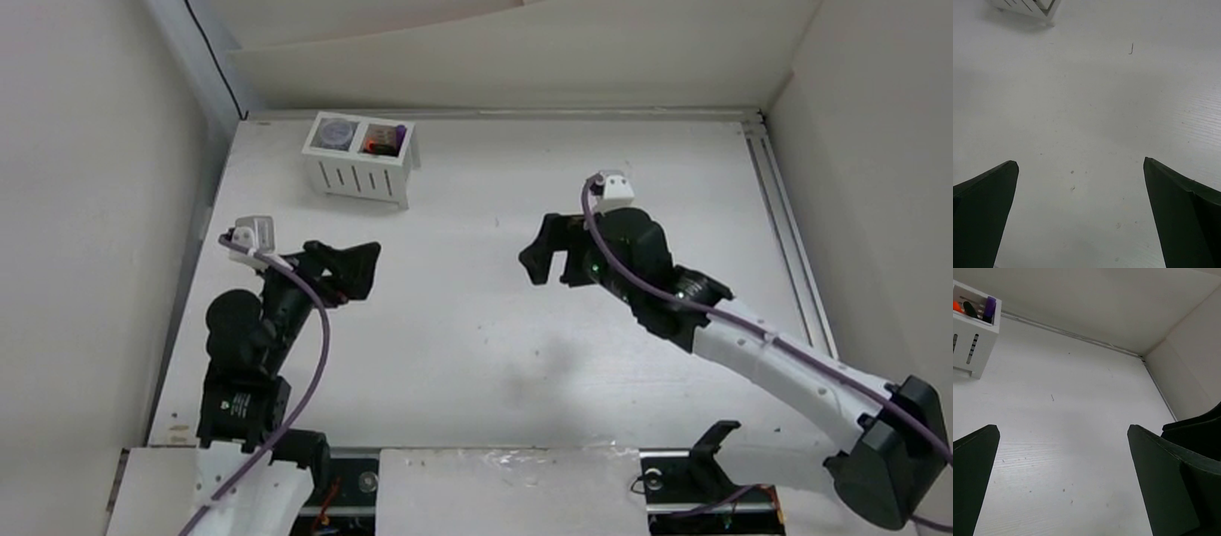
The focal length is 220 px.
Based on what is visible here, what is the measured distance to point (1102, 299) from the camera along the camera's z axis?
713 mm

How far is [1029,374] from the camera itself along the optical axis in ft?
1.762

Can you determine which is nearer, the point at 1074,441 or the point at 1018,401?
the point at 1018,401

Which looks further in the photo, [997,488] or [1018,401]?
[1018,401]

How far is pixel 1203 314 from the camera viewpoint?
868 mm

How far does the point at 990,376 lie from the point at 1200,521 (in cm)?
47.3

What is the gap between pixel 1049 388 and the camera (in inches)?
21.73

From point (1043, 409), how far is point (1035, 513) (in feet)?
0.731

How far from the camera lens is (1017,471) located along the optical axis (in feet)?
1.269

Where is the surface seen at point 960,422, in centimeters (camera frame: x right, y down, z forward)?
(-22.6, 3.5, 37.3)

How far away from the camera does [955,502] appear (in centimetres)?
9.1

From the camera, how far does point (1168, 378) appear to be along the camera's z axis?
0.971 m

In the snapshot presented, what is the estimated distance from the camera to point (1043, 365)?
587 mm

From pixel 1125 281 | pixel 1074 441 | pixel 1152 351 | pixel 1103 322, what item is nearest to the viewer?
pixel 1074 441

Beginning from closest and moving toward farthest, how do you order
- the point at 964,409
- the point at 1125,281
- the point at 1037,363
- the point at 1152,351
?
the point at 964,409, the point at 1037,363, the point at 1125,281, the point at 1152,351

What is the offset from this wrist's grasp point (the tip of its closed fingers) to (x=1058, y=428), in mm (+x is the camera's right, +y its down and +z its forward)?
(-50, 43, 351)

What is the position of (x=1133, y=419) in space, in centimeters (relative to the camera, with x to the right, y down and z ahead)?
(14.6, 5.6, 70.1)

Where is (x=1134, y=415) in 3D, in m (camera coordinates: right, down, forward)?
(0.151, 0.043, 0.717)

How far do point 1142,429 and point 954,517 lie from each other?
0.346 feet

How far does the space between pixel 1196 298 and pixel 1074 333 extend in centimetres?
47.1

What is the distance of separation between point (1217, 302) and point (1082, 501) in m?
0.842

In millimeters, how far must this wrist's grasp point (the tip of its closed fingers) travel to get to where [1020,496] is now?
280

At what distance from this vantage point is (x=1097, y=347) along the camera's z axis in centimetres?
82.3

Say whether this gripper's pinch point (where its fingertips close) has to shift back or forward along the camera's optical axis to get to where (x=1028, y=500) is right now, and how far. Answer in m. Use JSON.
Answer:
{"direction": "forward", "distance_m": 0.223}

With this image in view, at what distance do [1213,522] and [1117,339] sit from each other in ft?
2.939

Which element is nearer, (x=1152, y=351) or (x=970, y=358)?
(x=970, y=358)

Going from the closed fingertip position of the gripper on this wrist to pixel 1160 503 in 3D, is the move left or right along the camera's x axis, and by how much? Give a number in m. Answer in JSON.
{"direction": "right", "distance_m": 0.050}
